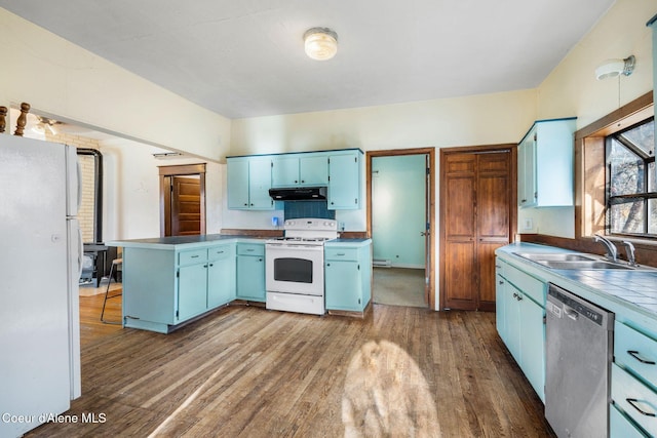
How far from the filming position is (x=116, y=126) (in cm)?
288

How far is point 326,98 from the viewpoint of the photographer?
377cm

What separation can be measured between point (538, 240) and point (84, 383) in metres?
4.36

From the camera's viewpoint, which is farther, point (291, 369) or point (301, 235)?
point (301, 235)

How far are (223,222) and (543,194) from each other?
411cm

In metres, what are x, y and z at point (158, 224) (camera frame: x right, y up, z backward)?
(-2.98, -0.09, -5.16)

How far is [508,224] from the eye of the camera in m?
3.56

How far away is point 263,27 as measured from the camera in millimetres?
2312

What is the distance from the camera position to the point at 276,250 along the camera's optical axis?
3.66 meters

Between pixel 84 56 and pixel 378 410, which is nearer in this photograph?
pixel 378 410

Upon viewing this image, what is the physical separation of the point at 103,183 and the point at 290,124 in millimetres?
3744

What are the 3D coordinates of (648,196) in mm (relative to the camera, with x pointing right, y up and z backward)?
(2104, 149, -1936)

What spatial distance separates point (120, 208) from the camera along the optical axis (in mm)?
5418

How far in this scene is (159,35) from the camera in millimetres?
2406

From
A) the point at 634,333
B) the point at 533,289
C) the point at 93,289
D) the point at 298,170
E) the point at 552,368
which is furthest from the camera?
the point at 93,289

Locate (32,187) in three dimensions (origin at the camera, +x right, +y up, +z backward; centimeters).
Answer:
(-166, 18, -165)

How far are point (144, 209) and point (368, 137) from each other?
4144 mm

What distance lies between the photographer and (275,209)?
14.1ft

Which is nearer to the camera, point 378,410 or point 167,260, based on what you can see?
point 378,410

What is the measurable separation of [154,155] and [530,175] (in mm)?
5405

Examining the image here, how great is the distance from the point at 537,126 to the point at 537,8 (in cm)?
93

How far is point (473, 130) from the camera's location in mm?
3645

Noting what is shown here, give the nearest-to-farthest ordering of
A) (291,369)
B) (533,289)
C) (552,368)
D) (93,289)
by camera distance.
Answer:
(552,368), (533,289), (291,369), (93,289)
